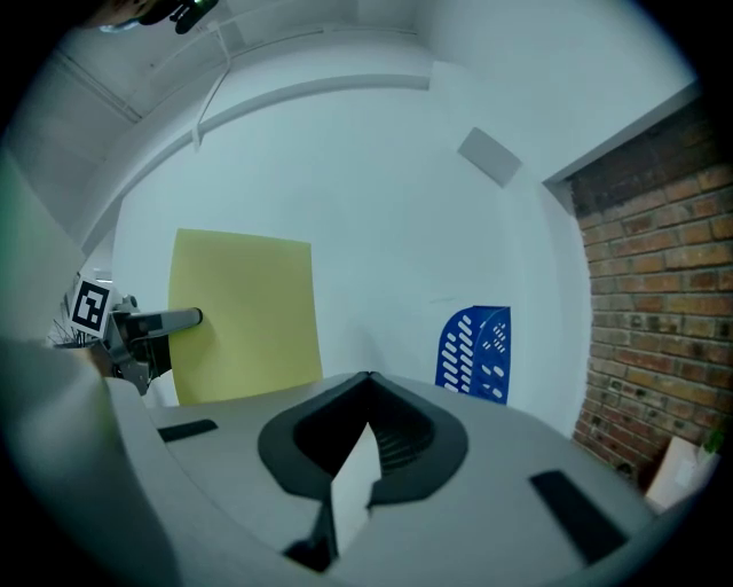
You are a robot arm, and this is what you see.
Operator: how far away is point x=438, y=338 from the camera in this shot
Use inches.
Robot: The depth is 20.2 inches.
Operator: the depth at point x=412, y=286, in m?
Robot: I'd say 0.521 meters.
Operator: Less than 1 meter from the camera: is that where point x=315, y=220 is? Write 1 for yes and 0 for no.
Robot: 1
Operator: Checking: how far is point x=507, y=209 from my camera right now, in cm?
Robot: That's 52.5 centimeters.
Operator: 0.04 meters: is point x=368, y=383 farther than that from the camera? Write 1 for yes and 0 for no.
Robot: 1
